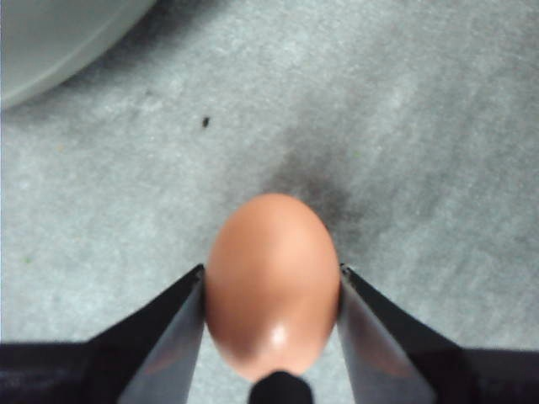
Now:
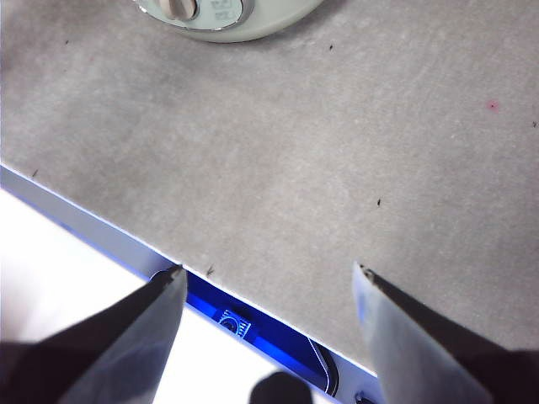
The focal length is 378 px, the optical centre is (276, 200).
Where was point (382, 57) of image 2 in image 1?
[338, 164]
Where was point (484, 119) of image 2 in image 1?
out of view
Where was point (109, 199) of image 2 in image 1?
out of view
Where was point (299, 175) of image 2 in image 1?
out of view
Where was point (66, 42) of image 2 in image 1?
out of view
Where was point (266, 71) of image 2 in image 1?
[46, 187]
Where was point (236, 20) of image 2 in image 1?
out of view
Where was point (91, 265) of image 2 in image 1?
out of view
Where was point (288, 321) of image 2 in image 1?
out of view
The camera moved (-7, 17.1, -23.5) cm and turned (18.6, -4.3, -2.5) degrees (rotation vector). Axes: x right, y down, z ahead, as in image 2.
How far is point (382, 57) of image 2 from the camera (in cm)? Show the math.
In image 1: (338, 164)
Lens distortion: small
Corrected for the turn = (338, 164) rotated by (-18.6, 4.3, 2.5) degrees = (368, 292)
Disparity in y = 292 - 57 = 235 px
Pixels from centre = 292 - 200 = 92 px
Depth = (focal length * move down - pixels from centre * move ahead) / disparity = (378 * 17.1 - 92 * (-23.5)) / 235 = (6463.8 - (-2162)) / 235 = 8625.8 / 235 = 36.7 cm
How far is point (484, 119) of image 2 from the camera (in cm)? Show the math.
In image 1: out of view, so can't triangulate
Estimated depth ~ 33.6 cm
